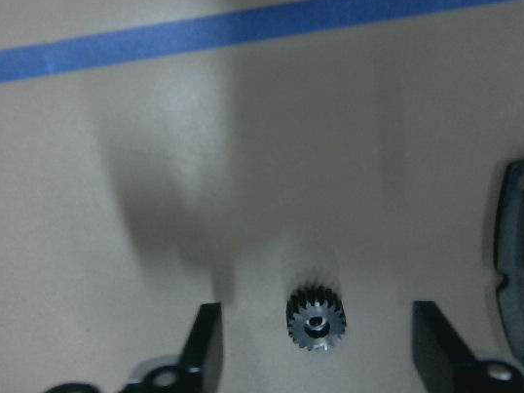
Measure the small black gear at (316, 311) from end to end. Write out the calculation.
Actual span ≈ 2.2 cm
Opposite edges: (316, 286), (316, 349)
Span in the image = 349 - 286 = 63 px
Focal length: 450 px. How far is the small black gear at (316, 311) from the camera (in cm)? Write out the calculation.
Depth = focal length * actual span / span in the image = 450 * 2.2 / 63 = 15.7 cm
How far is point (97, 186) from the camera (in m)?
0.156
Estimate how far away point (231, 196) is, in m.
0.159
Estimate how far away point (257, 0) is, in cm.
14.2
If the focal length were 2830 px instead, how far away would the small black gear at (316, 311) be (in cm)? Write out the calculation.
Depth = focal length * actual span / span in the image = 2830 * 2.2 / 63 = 98.8 cm
